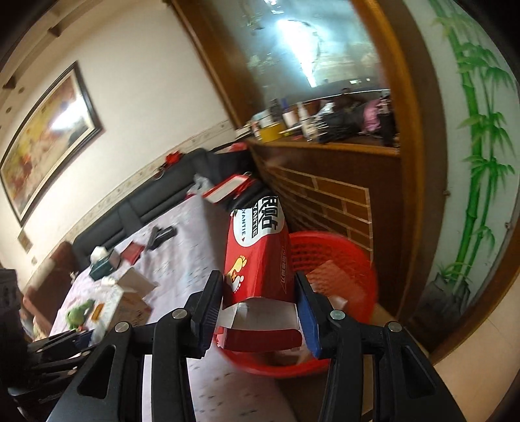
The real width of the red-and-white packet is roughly 3.8 centimetres.
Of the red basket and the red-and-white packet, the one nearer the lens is the red-and-white packet.
